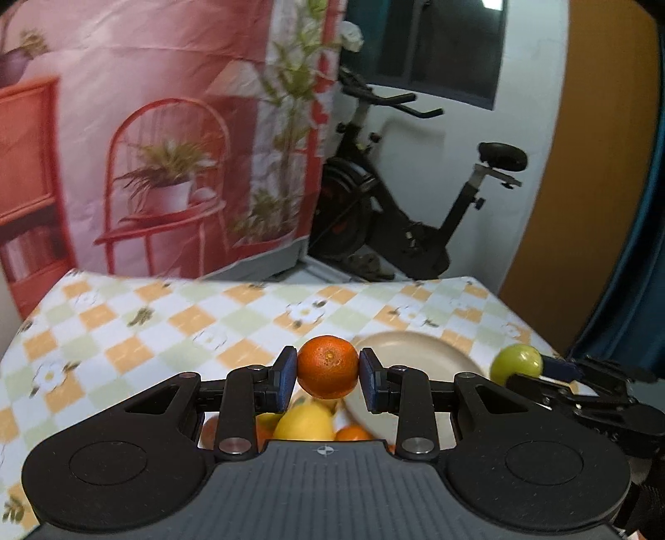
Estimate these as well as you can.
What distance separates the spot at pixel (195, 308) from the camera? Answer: 44.6 centimetres.
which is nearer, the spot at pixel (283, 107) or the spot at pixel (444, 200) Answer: The spot at pixel (283, 107).
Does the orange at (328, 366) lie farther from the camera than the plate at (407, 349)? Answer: No.
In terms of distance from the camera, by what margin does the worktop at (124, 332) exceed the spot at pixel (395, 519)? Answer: 32.9 centimetres.
